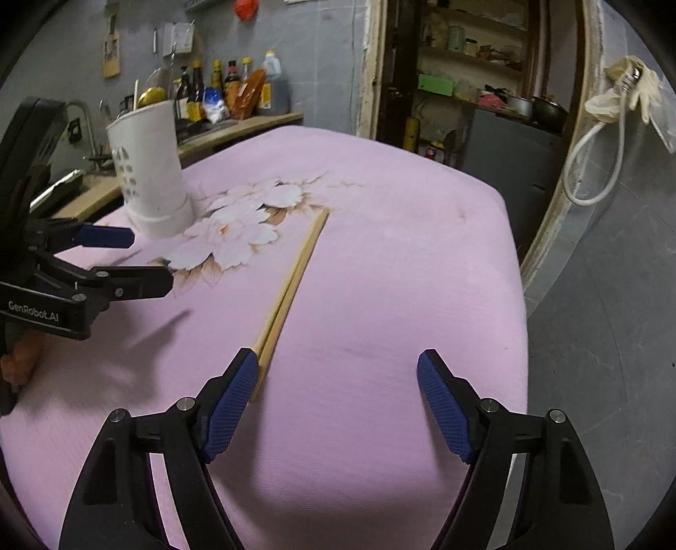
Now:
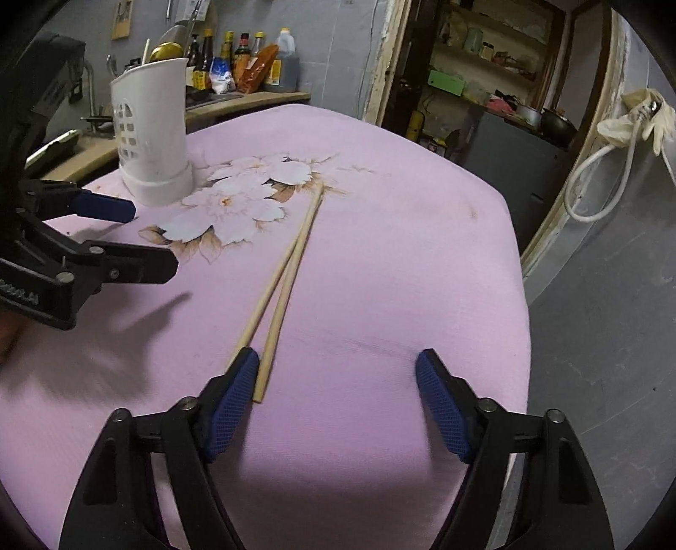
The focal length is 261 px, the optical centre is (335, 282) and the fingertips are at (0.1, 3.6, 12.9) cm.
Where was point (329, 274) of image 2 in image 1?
[322, 287]
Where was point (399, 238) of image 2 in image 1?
[389, 246]
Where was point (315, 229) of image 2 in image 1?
[307, 246]
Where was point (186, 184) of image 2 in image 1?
[187, 217]
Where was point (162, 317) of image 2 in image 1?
[166, 334]
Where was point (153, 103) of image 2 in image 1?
[147, 145]
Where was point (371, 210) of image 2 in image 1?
[361, 223]
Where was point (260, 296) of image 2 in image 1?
[258, 312]
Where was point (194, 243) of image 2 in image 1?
[197, 270]
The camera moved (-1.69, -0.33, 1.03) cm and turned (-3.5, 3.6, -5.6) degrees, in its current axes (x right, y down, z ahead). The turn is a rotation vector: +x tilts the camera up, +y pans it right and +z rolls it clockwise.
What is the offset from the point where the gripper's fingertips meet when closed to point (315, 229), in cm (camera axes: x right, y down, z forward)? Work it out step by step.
In image 1: (307, 246)
Lens distortion: small
Without the rotation = (307, 246) rotated by (3.5, -3.6, 5.6) degrees = (294, 226)
Parallax in x = 294 − 315 = -21 px
Pixels from centre = 294 − 335 = -41 px
Depth = (focal length × move right − pixels from centre × move ahead) ÷ parallax = (261 × (-1.69) − (-41) × 1.03) ÷ (-21) = (-441.09 − (-42.23)) ÷ (-21) = -398.86 ÷ (-21) = 19.0 cm
Right of the camera = (x − centre x) × depth ÷ focal length = (315 − 335) × 19.0 ÷ 261 = -1.5 cm
Down from the camera = (y − centre y) × depth ÷ focal length = (229 − 282) × 19.0 ÷ 261 = -3.9 cm
From the fingertips = (right, down, depth) − fingertips = (-1.5, -3.9, 19.0) − (0.1, 3.6, 12.9) = (-1.6, -7.5, 6.1) cm
Between the fingers? no
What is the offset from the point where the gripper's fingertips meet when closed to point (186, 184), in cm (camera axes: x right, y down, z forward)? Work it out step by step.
In image 1: (187, 217)
Lens distortion: too large to triangulate
Depth ≈ 19.9 cm
Right of the camera ≈ -13.7 cm
Down from the camera ≈ -9.0 cm
From the fingertips = (right, down, depth) − fingertips = (-13.7, -9.0, 19.9) − (0.1, 3.6, 12.9) = (-13.8, -12.6, 7.0) cm
Between the fingers? no
